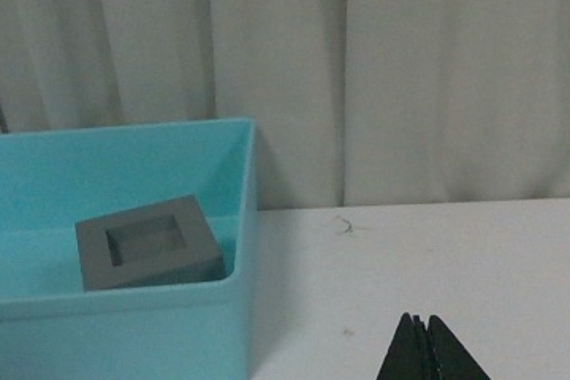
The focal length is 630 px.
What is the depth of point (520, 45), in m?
0.54
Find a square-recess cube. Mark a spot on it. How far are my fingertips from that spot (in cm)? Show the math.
Where the fingertips would meet: at (394, 328), depth ≈ 10.0 cm
Square-recess cube: at (159, 243), depth ≈ 45.8 cm
Ahead = object depth − fingertip depth = 45.8 − 10.0 = 35.8 cm
Right of the fingertips ≈ -14.3 cm
Down from the fingertips ≈ 1.9 cm
Straight-line distance = √(ahead² + right² + down²) = √(35.8² + (-14.3)² + 1.9²) = 38.6 cm
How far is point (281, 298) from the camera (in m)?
0.51
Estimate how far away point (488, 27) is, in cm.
52.8
